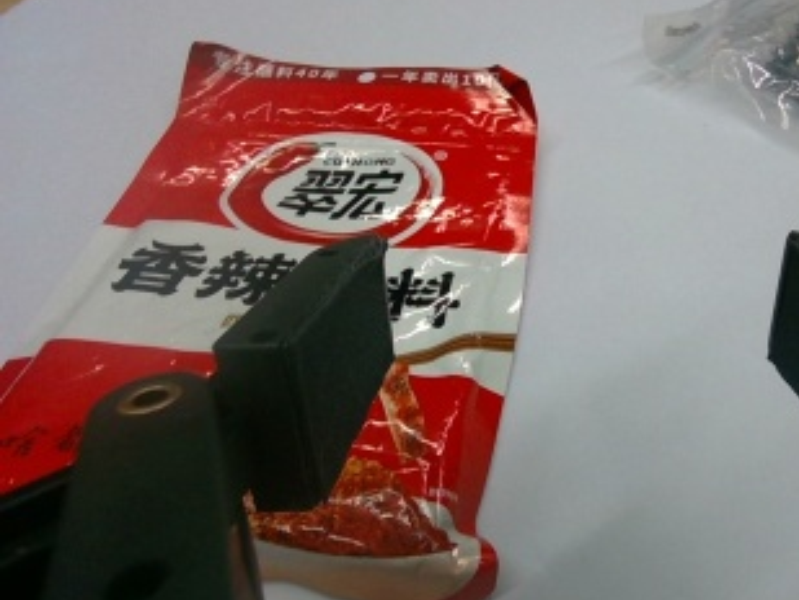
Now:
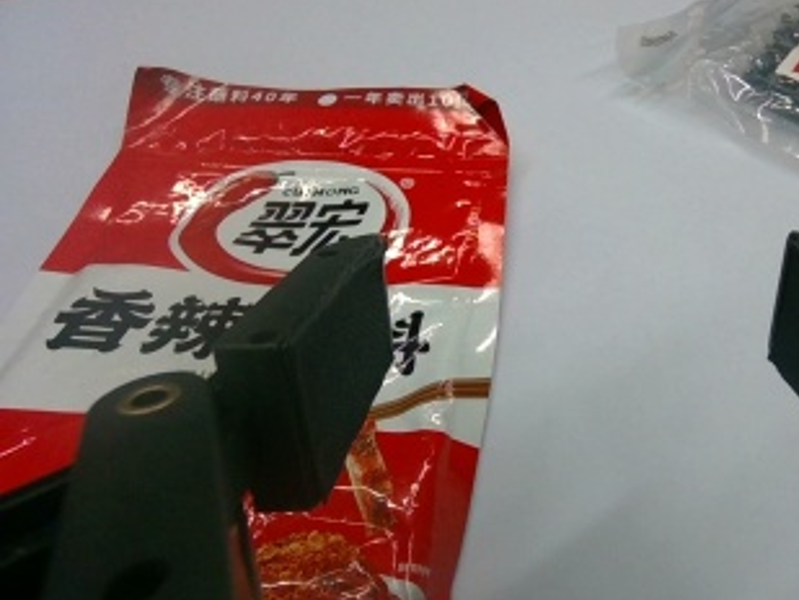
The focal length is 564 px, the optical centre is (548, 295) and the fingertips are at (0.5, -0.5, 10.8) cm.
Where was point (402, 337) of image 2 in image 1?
[433, 294]
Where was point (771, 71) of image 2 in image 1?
[793, 60]
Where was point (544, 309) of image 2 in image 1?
[565, 278]
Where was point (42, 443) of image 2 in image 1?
[110, 370]
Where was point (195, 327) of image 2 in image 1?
[244, 277]
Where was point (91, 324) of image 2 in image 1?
[151, 271]
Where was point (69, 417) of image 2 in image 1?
[132, 350]
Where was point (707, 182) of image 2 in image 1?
[726, 164]
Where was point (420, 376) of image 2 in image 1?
[450, 328]
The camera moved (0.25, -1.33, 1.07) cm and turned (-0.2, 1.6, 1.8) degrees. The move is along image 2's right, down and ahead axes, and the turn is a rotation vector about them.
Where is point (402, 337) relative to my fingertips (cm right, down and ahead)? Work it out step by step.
In image 1: (433, 294)
Lens distortion: small
Without the rotation = (433, 294) rotated by (0.2, -1.6, -1.8) degrees = (416, 296)
Shift in y = 296 − 337 = -41 px
Pixels from centre = 296 − 295 = 1 px
Depth = (focal length × move down − pixels from centre × move ahead) / shift = (564 × (-1.33) − 1 × 1.07) / (-41) = (-750.12 − 1.07) / (-41) = -751.19 / (-41) = 18.3 cm
Right of the camera = (x − centre x) × depth / focal length = (402 − 548) × 18.3 / 564 = -4.7 cm
Down from the camera = (y − centre y) × depth / focal length = (337 − 295) × 18.3 / 564 = 1.4 cm
From the fingertips = (right, down, depth) − fingertips = (-4.7, 1.4, 18.3) − (0.5, -0.5, 10.8) = (-5.2, 1.9, 7.5) cm
Would closing now pinch that exact spot? no
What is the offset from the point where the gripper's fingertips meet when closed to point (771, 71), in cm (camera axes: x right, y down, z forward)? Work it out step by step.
In image 1: (793, 60)
Lens distortion: small
Without the rotation = (793, 60) rotated by (0.2, -1.6, -1.8) degrees = (767, 53)
Shift in y = 53 − 71 = -18 px
Pixels from centre = 53 − 295 = -242 px
Depth = (focal length × move down − pixels from centre × move ahead) / shift = (564 × (-1.33) − (-242) × 1.07) / (-18) = (-750.12 − (-258.94)) / (-18) = -491.18 / (-18) = 27.3 cm
Right of the camera ≈ 10.9 cm
Down from the camera ≈ -11.0 cm
From the fingertips = (right, down, depth) − fingertips = (10.9, -11.0, 27.3) − (0.5, -0.5, 10.8) = (10.4, -10.5, 16.5) cm
Would closing now pinch that exact spot? no
